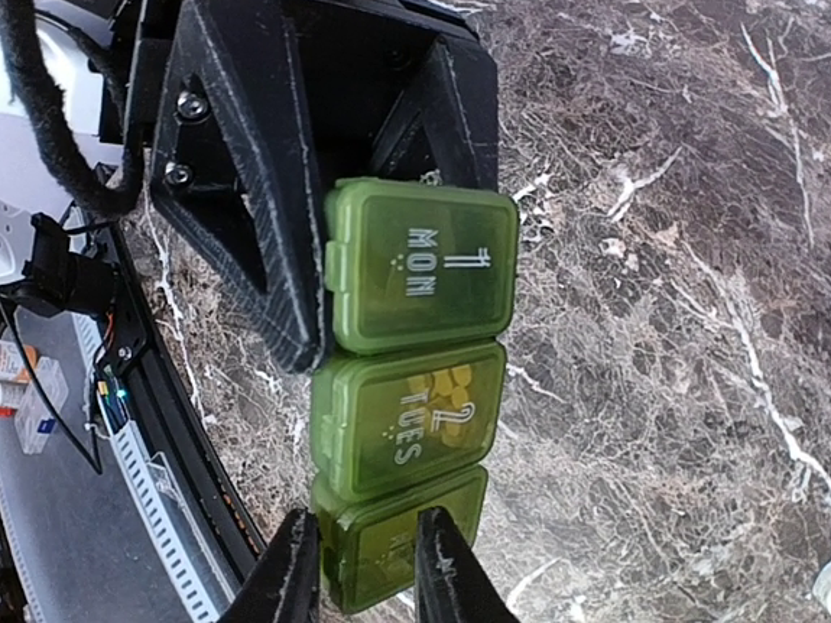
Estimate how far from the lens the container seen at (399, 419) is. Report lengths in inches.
around 3.4 inches
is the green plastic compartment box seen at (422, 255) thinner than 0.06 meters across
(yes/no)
yes
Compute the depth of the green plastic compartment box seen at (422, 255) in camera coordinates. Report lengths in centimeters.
around 8.4 centimeters
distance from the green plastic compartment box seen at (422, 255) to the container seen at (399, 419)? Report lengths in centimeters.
around 2.9 centimeters
